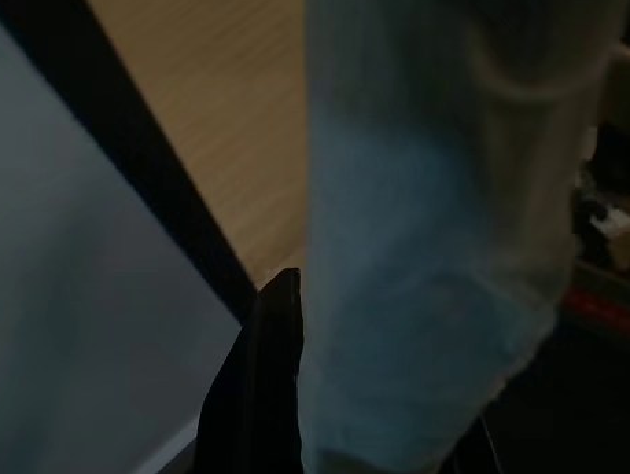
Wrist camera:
Looking through the camera, the surface at <379, 467> is about 6 centimeters away.
Looking through the camera, the surface at <605, 213> is about 77 centimeters away.
Looking through the camera, the surface at <295, 279> is about 10 centimeters away.
Looking through the camera, the surface at <338, 412> is about 6 centimeters away.
Looking through the camera, the surface at <258, 309> is about 9 centimeters away.
Looking through the camera, the surface at <446, 215> is about 5 centimeters away.
The distance from the camera to the surface at <611, 235> is 74 centimeters.
